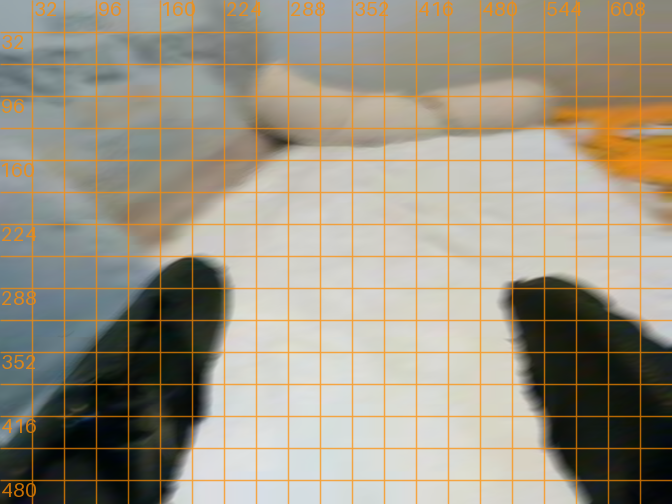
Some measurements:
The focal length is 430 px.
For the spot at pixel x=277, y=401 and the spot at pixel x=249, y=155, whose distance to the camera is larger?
the spot at pixel x=249, y=155

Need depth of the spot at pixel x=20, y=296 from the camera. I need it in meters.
around 0.375 m

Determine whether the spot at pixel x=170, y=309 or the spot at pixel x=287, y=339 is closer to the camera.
the spot at pixel x=170, y=309

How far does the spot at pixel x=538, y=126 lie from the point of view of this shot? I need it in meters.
around 0.953 m

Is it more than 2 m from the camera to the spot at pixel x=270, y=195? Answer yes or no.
no

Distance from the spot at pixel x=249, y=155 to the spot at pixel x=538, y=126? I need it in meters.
around 0.660 m

